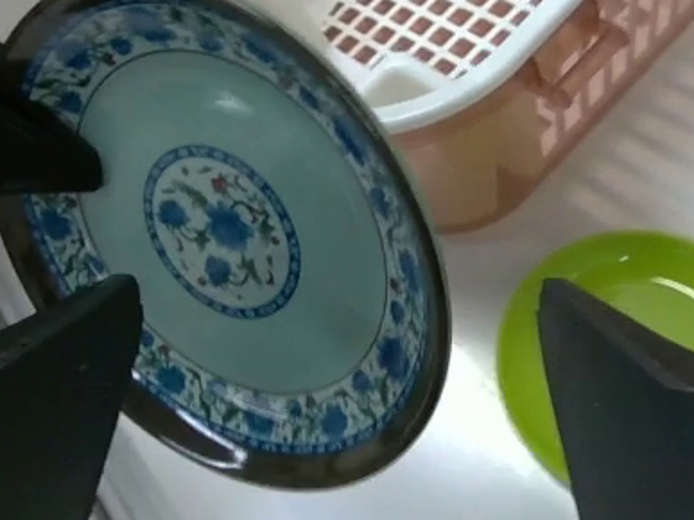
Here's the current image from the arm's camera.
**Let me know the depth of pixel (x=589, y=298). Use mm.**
About 126mm from the camera.

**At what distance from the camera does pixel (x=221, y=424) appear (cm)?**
About 22.7cm from the camera.

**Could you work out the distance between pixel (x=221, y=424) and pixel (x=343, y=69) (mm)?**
About 369mm.

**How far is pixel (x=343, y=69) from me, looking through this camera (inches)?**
About 21.1in from the camera.

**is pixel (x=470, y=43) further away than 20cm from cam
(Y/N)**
Y

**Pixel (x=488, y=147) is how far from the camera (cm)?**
The depth is 36.7cm.

